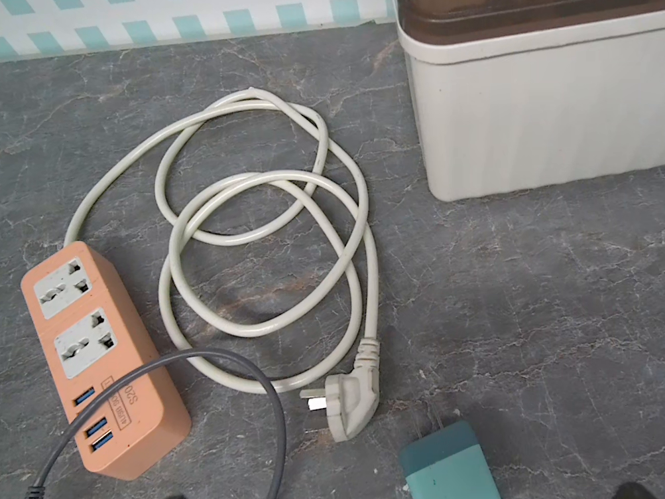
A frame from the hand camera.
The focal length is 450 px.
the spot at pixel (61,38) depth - 59 cm.
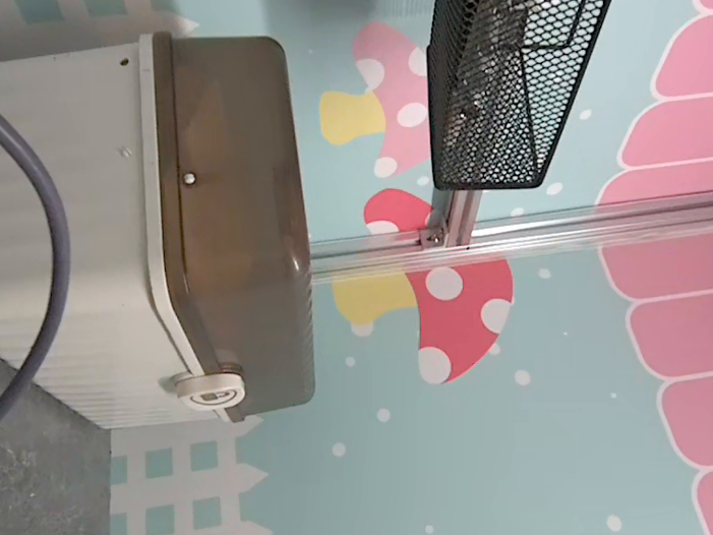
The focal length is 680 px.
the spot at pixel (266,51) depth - 46 cm.
